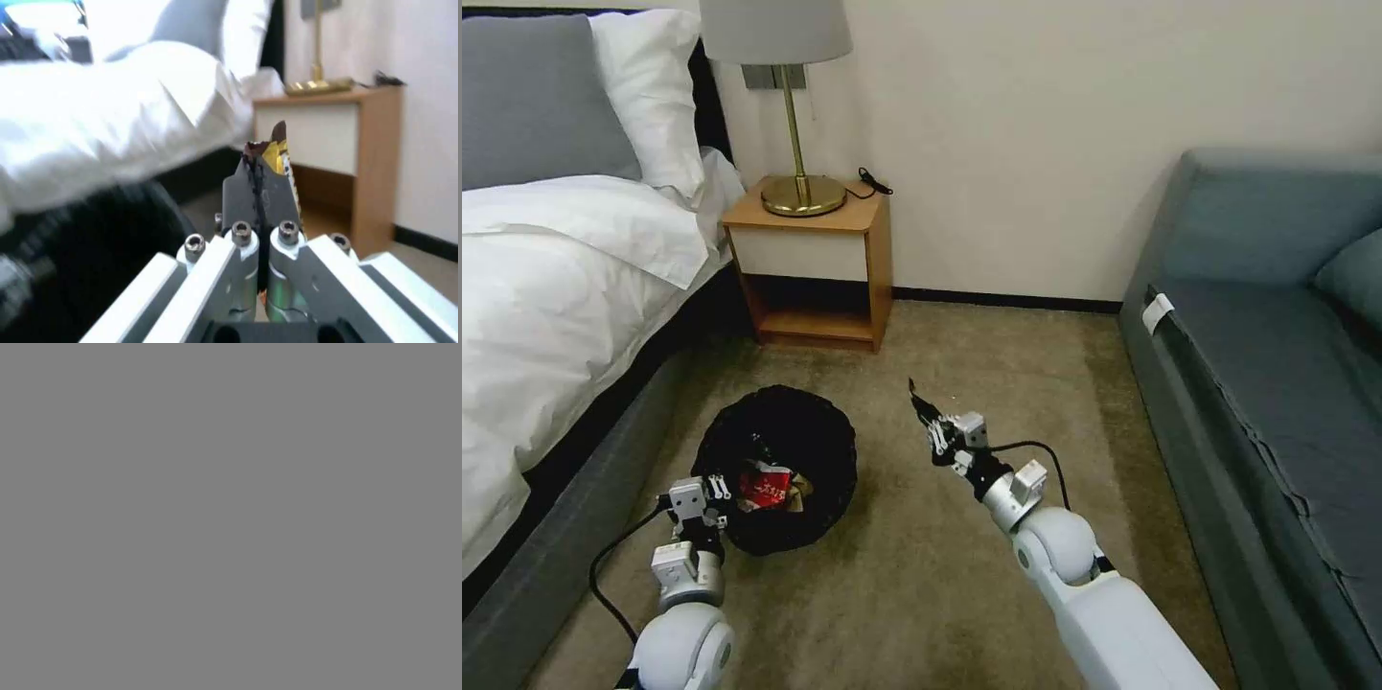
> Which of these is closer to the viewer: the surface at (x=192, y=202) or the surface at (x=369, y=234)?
The surface at (x=369, y=234).
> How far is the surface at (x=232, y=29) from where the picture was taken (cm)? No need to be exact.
96 centimeters.
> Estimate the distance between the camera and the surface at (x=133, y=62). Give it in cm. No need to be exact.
67 centimeters.
